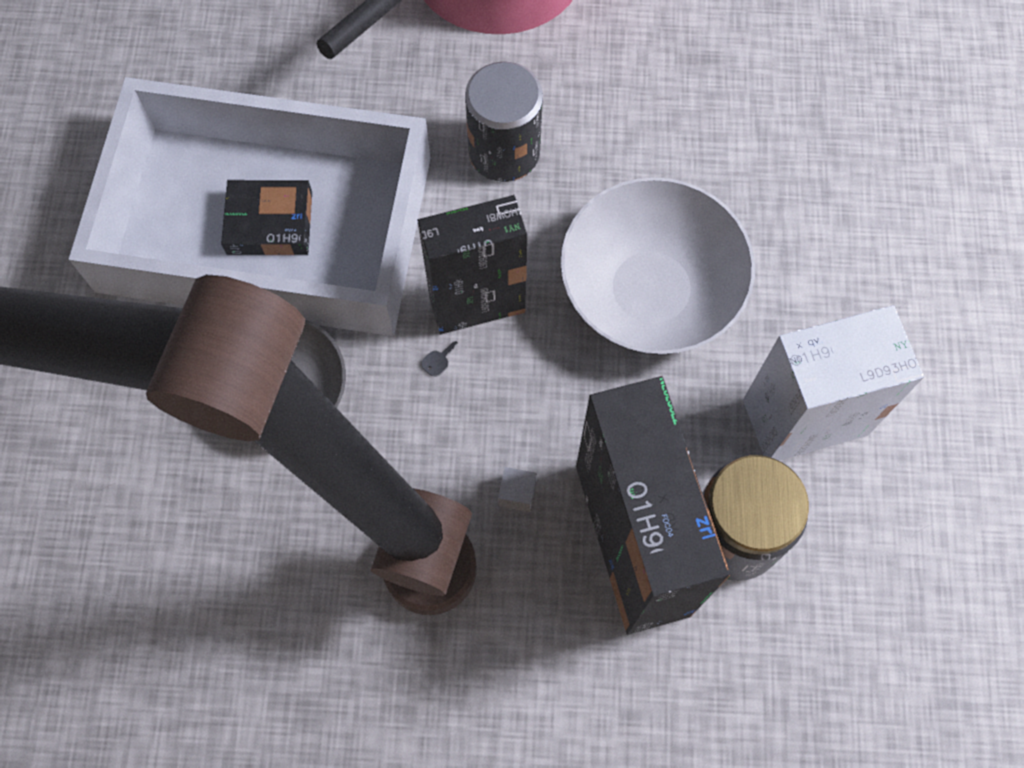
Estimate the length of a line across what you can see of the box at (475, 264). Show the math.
True size ≈ 9.0 cm
Edges: (426, 277), (526, 252)
Size in pixels = √((526 - 426)² + (277 - 252)²) = 103 px
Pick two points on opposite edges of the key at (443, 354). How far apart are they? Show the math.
True size ≈ 4.1 cm
Edges: (426, 371), (456, 342)
Size in pixels = √((456 - 426)² + (371 - 342)²) = 42 px
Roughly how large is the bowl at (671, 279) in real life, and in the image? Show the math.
True size ≈ 18.0 cm
Edges: (591, 199), (723, 331)
Size in pixels = √((723 - 591)² + (331 - 199)²) = 187 px
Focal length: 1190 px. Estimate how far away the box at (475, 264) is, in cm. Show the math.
Distance from the camera = focal length · true size / size in pixels = 1190 · 9.0 / 103 = 104.0 cm
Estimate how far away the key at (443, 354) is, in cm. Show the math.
Distance from the camera = focal length · true size / size in pixels = 1190 · 4.1 / 42 = 116.2 cm
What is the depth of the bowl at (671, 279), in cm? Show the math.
Distance from the camera = focal length · true size / size in pixels = 1190 · 18.0 / 187 = 114.5 cm
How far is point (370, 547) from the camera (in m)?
1.094
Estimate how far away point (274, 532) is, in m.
1.098
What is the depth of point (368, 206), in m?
1.208
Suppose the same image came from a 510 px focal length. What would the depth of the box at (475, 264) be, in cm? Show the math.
Distance from the camera = focal length · true size / size in pixels = 510 · 9.0 / 103 = 44.6 cm
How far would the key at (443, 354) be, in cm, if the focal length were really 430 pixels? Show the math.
Distance from the camera = focal length · true size / size in pixels = 430 · 4.1 / 42 = 42.0 cm
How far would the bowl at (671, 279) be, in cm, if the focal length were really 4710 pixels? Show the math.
Distance from the camera = focal length · true size / size in pixels = 4710 · 18.0 / 187 = 453.4 cm
